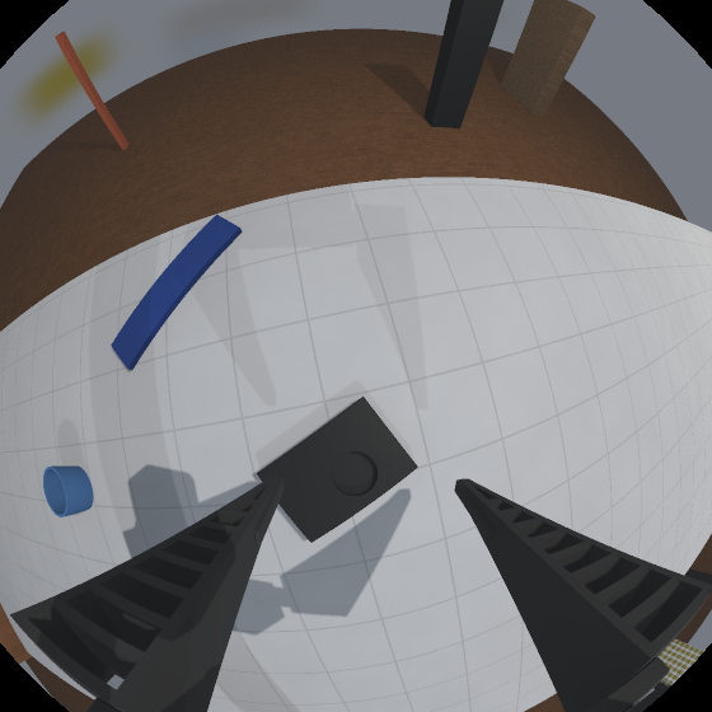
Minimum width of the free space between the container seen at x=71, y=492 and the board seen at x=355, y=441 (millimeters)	141 mm
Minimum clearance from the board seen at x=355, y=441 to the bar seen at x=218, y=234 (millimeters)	107 mm
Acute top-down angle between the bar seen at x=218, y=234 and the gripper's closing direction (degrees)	56 degrees
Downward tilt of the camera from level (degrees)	77 degrees
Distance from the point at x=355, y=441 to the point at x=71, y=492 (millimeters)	193 mm
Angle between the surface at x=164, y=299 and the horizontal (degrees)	1 degree
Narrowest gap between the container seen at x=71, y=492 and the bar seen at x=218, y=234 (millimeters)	91 mm
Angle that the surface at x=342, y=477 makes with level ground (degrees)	1 degree
